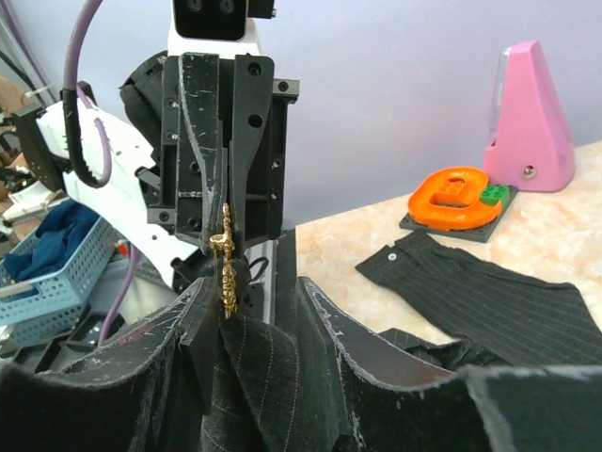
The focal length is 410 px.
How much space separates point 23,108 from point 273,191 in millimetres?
373

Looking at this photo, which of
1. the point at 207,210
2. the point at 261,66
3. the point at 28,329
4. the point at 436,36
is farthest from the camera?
the point at 28,329

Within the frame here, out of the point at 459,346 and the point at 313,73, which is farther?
the point at 313,73

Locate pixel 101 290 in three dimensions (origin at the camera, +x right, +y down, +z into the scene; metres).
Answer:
(-0.387, 0.125, 0.753)

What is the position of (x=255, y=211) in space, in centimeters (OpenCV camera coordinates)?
(-2.6, -0.8, 22.7)

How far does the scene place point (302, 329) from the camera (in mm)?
120

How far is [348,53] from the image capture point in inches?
25.64

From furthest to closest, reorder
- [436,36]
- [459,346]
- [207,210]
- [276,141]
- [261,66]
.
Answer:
[436,36] > [459,346] > [276,141] > [261,66] > [207,210]

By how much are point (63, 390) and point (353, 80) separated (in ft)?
2.275

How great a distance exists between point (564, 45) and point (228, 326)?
2.431 feet

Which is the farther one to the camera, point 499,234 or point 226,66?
point 499,234

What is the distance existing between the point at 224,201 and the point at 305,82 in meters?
0.562

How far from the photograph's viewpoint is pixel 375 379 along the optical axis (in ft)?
0.206

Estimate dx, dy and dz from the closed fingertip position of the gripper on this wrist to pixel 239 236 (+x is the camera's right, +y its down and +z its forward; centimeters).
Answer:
(-0.7, -1.7, 0.9)

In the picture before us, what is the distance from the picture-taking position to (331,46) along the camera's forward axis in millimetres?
646

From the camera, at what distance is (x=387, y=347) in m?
0.087

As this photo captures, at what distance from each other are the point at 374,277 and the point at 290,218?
288 mm

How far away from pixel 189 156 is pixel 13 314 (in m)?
0.704

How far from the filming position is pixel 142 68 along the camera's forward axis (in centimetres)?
28.8

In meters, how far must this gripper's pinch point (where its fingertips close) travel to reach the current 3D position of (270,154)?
0.102

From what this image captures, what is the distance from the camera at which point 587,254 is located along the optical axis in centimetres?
50.3

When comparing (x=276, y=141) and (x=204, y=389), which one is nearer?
(x=204, y=389)

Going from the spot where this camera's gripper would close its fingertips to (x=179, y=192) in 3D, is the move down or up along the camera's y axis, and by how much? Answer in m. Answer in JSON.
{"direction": "up", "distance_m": 0.040}

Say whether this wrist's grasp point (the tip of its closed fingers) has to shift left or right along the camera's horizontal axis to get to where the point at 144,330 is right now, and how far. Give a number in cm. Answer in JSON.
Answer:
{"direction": "left", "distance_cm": 1.9}

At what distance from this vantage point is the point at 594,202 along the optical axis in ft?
1.876

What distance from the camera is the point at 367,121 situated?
714mm

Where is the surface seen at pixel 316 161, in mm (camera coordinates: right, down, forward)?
(27, -118, 752)
